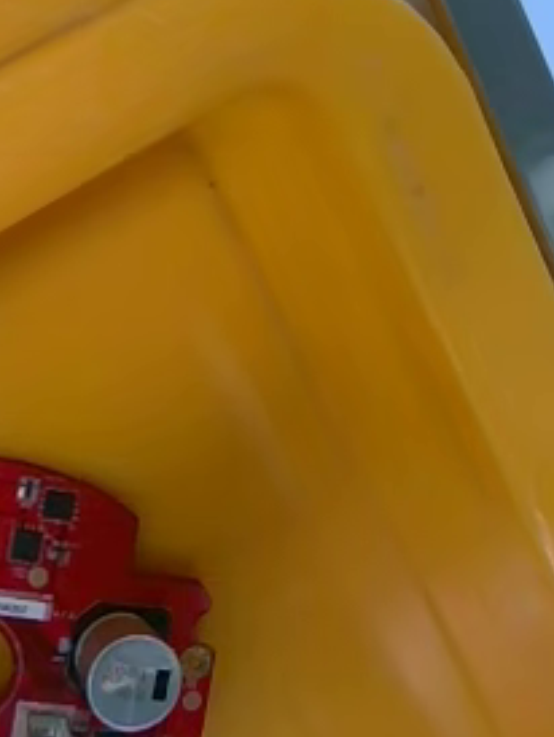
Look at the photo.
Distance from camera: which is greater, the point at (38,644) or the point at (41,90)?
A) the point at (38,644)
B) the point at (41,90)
A) the point at (38,644)
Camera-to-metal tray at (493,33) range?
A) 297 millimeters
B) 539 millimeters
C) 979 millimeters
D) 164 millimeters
D) 164 millimeters
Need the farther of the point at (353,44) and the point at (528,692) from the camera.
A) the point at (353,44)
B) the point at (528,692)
B) the point at (528,692)
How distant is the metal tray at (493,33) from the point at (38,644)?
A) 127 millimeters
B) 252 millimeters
A) 127 millimeters
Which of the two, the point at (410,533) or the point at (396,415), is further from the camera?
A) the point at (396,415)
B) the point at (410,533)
B) the point at (410,533)
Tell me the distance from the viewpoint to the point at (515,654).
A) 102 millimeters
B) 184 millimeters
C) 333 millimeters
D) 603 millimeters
B) 184 millimeters
